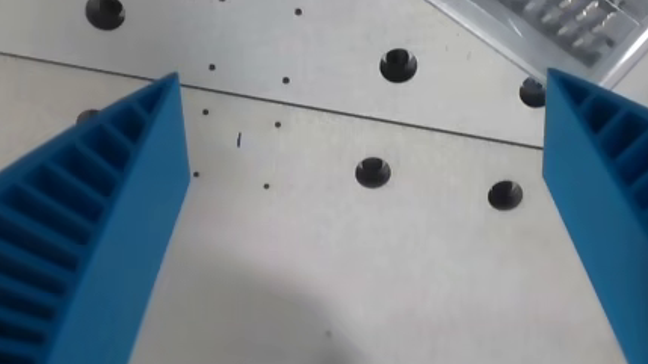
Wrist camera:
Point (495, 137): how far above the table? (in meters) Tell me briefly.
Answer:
Point (495, 137) is 0.00 m above the table.
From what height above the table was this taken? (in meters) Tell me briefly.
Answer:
The lens's height over the table is 0.40 m.
